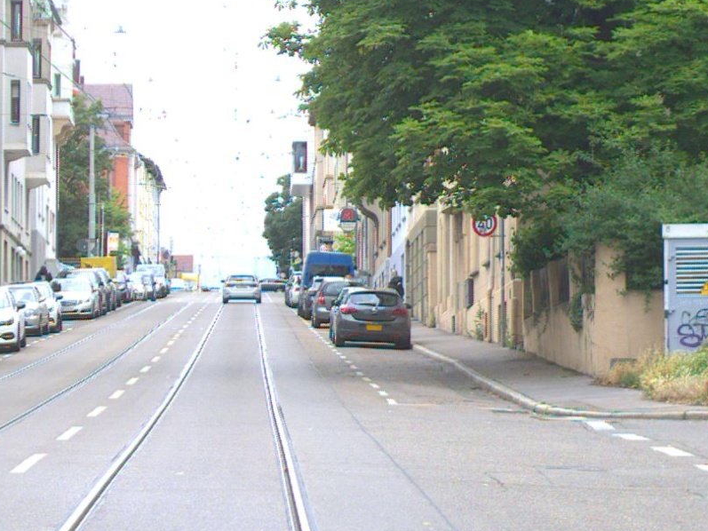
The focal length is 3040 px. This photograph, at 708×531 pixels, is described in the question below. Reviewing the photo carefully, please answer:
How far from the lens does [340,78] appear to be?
193ft

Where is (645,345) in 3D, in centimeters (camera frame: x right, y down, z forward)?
(467, 129, 4885)

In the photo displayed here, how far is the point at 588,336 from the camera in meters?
53.8

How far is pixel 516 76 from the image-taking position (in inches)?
1996

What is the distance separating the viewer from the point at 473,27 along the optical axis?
5229 centimetres

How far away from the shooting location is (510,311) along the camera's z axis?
71896 mm

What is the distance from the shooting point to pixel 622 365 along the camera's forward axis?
49.3 meters

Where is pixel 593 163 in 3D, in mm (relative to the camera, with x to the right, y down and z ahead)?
(4087, -1725, 51976)

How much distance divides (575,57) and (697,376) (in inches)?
405

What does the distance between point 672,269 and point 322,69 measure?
38.8 feet

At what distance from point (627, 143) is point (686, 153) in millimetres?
2886

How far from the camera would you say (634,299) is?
4895 centimetres

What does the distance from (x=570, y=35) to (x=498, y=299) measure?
82.6 feet

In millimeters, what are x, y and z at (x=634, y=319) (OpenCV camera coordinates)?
(4508, 856, 49013)

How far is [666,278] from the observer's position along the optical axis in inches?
1911

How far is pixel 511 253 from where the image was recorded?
2860 inches
